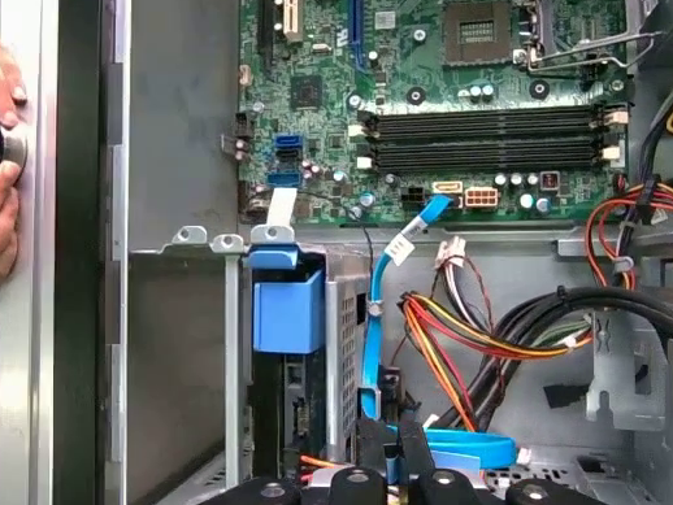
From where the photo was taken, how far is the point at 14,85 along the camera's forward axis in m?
0.41

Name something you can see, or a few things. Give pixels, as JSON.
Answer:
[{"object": "light blue flat cable", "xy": [373, 332]}]

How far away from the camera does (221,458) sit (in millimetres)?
286

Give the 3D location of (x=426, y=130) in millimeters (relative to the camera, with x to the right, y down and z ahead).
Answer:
(57, -76, 318)

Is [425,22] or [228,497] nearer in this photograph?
[228,497]

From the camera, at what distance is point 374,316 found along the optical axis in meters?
0.27

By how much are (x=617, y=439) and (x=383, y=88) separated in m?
0.26

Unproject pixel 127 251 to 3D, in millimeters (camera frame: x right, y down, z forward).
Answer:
(-80, -1, 201)

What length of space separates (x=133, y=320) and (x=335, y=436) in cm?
10.8

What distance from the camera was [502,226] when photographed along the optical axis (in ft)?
1.05

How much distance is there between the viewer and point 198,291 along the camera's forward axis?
1.001 feet

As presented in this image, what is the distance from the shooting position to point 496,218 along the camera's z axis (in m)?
0.31

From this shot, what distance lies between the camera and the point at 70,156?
0.651 feet

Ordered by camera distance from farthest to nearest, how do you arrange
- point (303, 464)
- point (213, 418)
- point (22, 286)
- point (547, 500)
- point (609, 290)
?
point (22, 286), point (213, 418), point (609, 290), point (303, 464), point (547, 500)

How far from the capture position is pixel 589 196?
300 millimetres

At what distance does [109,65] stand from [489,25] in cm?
22.7

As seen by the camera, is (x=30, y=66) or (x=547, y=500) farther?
(x=30, y=66)

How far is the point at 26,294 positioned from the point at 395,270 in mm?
294
